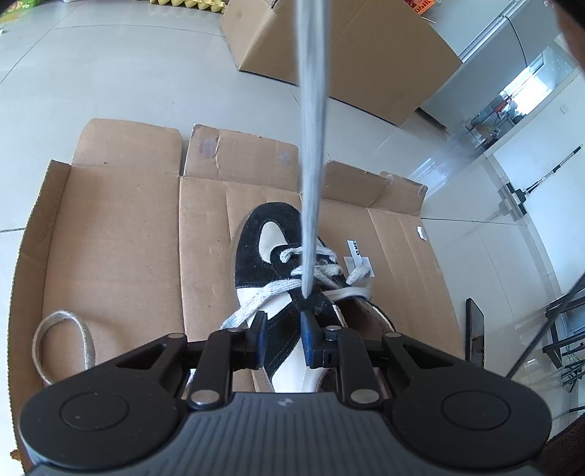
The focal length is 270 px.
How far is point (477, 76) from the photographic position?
907 millimetres

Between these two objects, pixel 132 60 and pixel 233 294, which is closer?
pixel 233 294

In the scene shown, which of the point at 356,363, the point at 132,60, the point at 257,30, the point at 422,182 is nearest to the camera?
the point at 356,363

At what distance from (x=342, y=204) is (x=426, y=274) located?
19.2 cm

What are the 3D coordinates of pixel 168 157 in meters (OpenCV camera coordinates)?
(-0.128, -0.104, 0.267)

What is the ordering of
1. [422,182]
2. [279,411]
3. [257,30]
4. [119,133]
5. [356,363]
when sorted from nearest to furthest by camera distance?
[279,411], [356,363], [119,133], [257,30], [422,182]

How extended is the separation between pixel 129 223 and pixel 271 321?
15.7 cm

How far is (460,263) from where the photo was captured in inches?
20.83

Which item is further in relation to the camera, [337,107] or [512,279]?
[512,279]

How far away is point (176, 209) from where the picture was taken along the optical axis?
0.829 ft

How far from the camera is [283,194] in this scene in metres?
0.335

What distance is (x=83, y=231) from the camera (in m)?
0.193

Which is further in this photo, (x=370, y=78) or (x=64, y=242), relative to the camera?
(x=370, y=78)

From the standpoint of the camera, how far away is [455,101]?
3.539 ft

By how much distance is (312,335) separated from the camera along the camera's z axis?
0.115m

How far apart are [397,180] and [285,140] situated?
0.639 feet

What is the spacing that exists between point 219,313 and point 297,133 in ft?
1.120

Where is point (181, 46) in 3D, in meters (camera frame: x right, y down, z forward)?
(-0.224, -0.445, 0.431)

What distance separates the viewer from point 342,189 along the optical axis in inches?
14.19

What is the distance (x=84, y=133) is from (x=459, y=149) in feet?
5.646

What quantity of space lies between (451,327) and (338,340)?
40.2 centimetres

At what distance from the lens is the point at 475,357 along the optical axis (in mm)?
376

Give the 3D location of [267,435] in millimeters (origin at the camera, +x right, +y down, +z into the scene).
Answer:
(-3, 36, 45)
